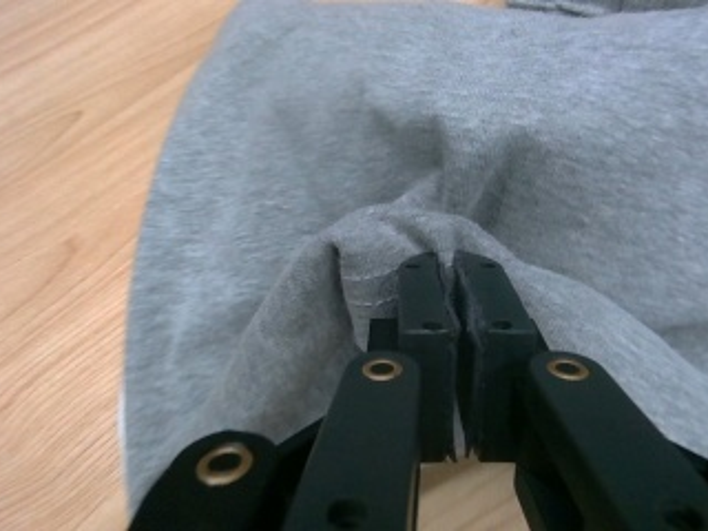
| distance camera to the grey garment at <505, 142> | 5.1 inches. |
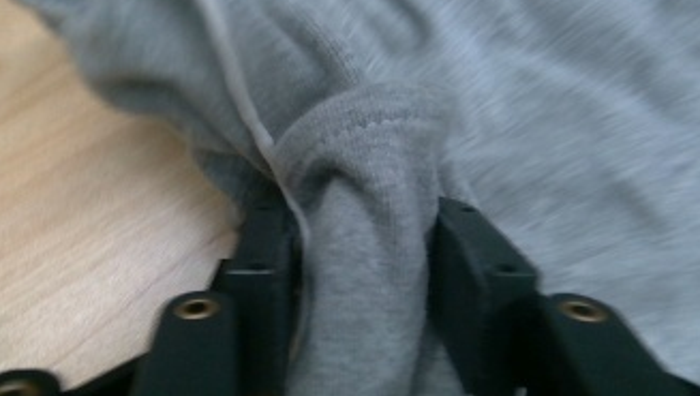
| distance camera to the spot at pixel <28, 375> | 2.2 inches. |
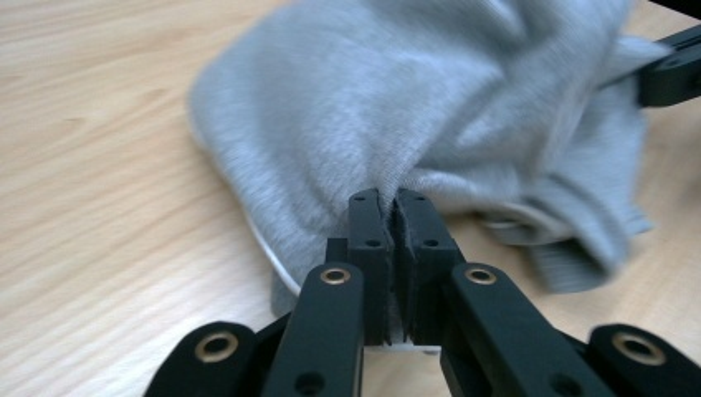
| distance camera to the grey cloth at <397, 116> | 5.3 inches. |
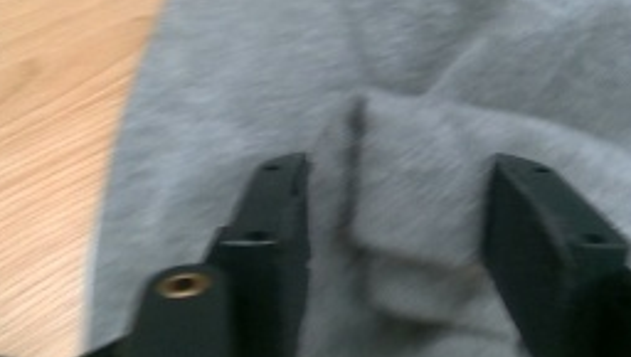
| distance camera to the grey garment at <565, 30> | 4.9 inches. |
